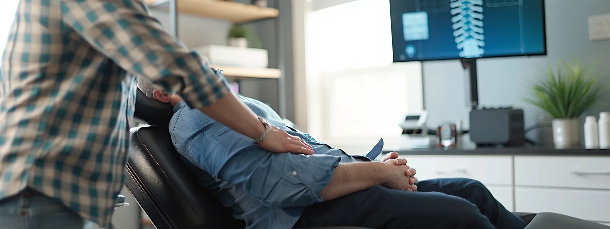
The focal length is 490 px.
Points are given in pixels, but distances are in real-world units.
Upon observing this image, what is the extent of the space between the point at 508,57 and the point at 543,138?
18.8 inches

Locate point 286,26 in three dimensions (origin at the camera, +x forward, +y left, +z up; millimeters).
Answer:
(3318, 122, 594)

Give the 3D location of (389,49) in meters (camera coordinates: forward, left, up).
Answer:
(3.22, -0.55, 0.42)

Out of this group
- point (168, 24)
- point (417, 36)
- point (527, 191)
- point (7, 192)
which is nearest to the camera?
point (7, 192)

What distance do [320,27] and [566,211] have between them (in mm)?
2025

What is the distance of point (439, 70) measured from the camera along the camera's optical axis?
2896 mm

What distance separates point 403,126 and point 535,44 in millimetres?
765

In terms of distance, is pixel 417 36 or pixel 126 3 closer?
pixel 126 3

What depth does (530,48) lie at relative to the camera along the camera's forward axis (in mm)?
2402

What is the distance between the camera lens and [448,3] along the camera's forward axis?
8.37 ft

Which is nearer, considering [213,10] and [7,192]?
[7,192]

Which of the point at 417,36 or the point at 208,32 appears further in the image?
the point at 208,32

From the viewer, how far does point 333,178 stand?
1.27 metres

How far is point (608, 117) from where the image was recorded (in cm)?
217

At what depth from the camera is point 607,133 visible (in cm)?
215

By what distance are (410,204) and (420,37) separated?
157cm

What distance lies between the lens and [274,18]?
3.36 meters

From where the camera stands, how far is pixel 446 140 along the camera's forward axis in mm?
2676

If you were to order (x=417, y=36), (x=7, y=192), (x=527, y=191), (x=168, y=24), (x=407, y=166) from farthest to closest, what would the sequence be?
(x=168, y=24), (x=417, y=36), (x=527, y=191), (x=407, y=166), (x=7, y=192)

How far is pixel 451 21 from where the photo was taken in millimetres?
2561

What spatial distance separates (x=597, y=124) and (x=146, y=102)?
2.09 m

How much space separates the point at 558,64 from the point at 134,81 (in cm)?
224

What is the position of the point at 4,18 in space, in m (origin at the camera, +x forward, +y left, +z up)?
(2.59, 1.58, 0.51)
